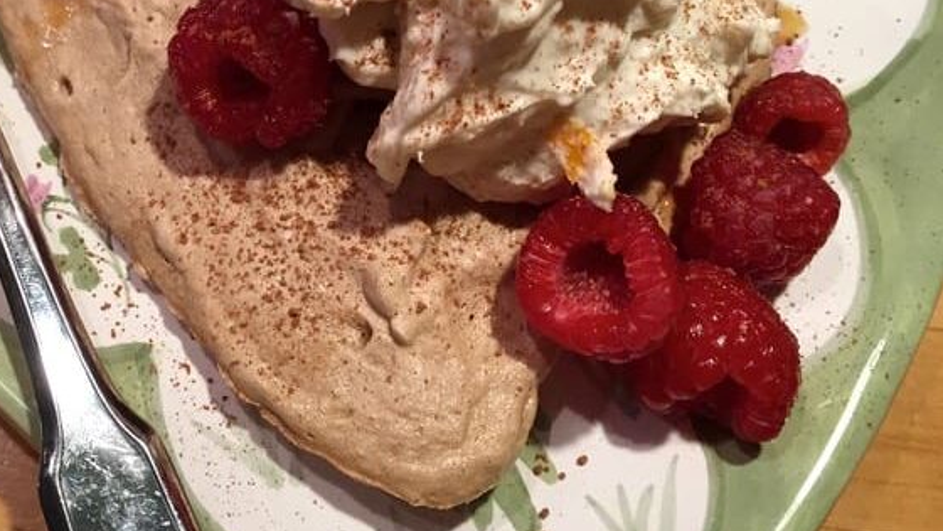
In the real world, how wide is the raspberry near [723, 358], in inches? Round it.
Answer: 1
